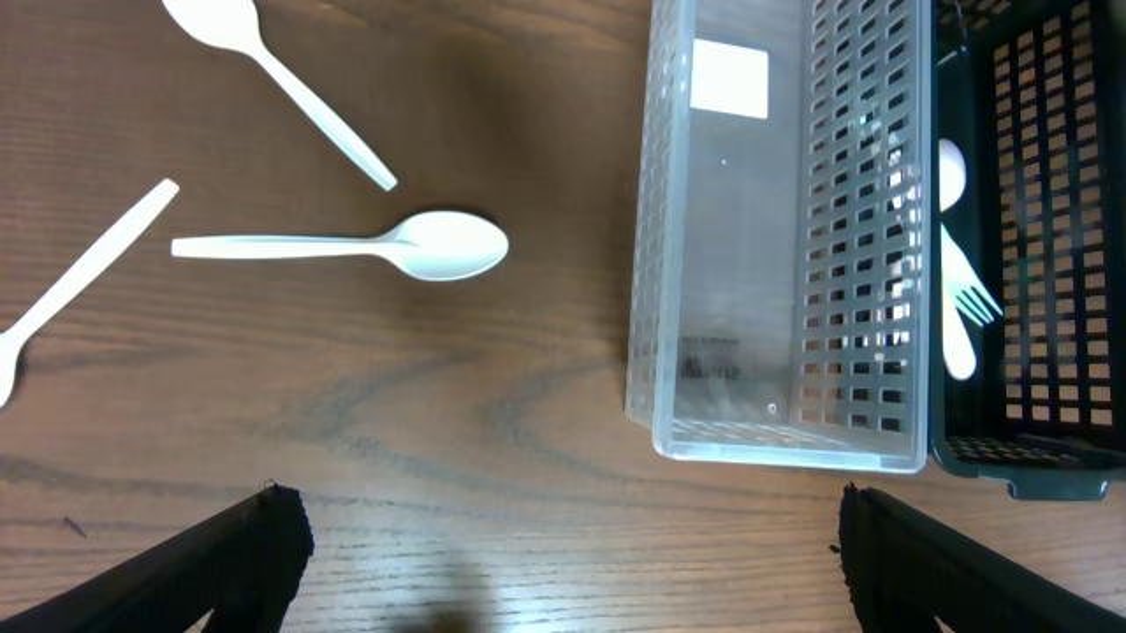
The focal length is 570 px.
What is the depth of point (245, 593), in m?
0.08
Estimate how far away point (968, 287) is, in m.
0.36
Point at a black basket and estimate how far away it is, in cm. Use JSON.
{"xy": [1030, 421], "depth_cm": 33.1}
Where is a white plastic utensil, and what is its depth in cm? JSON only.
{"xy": [127, 229], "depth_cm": 28.1}
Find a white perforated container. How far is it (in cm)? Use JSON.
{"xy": [780, 331], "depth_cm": 34.4}
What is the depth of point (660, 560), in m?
0.32
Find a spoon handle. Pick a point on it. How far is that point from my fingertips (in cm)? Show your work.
Where the fingertips would meet: at (561, 519), depth ≈ 9.5 cm
Spoon handle: at (326, 120), depth ≈ 30.4 cm
Forward = object depth − fingertip depth = 30.4 − 9.5 = 20.9 cm
Right of the fingertips ≈ -12.8 cm
Down from the fingertips ≈ -13.9 cm
Straight-line distance = √(forward² + right² + down²) = √(20.9² + (-12.8)² + (-13.9)²) = 28.2 cm
